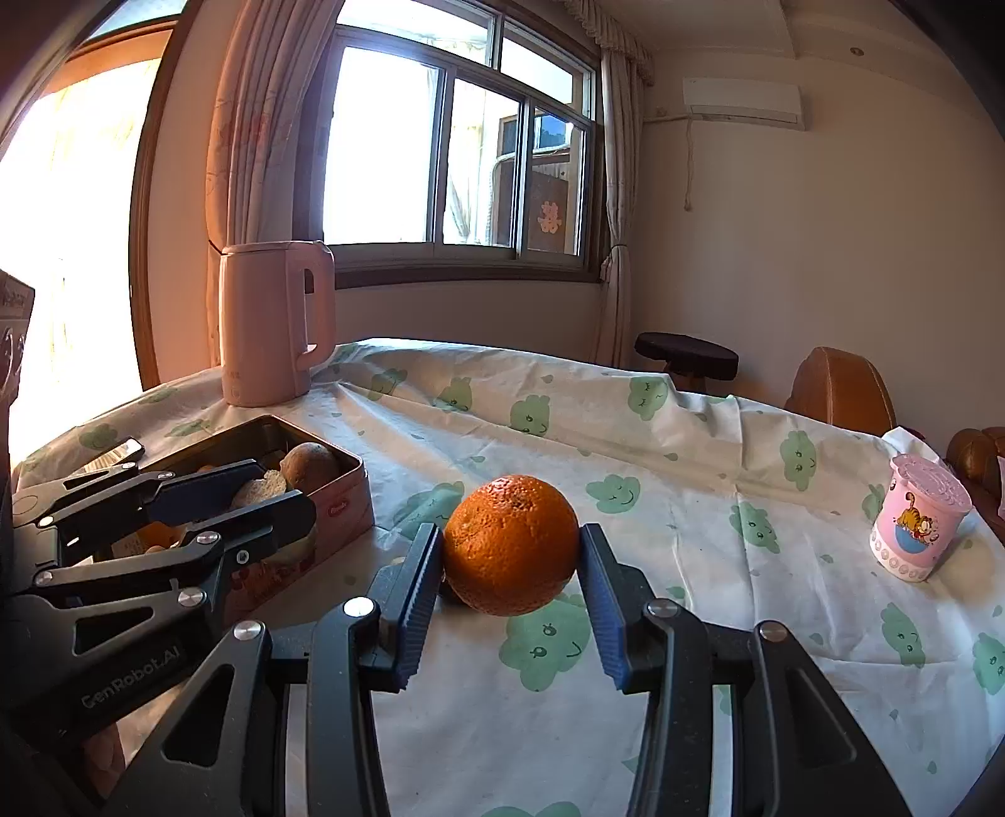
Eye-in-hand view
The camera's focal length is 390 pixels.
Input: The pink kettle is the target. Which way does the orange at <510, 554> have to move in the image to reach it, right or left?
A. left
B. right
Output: A
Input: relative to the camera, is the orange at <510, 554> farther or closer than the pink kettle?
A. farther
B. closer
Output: B
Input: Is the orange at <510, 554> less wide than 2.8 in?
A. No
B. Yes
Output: B
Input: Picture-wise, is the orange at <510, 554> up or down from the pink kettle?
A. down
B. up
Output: A
